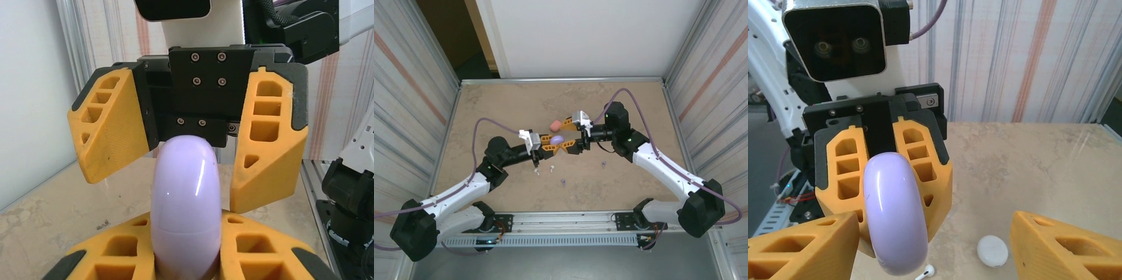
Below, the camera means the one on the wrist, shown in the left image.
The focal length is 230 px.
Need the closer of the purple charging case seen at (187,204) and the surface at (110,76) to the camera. the purple charging case seen at (187,204)
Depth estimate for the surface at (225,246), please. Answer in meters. 0.063 m
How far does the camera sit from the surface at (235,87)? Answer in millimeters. 137 mm
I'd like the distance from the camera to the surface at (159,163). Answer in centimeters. 6.9 cm
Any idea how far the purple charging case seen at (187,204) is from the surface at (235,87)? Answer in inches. 3.8 in
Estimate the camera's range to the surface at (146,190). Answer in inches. 23.7 in
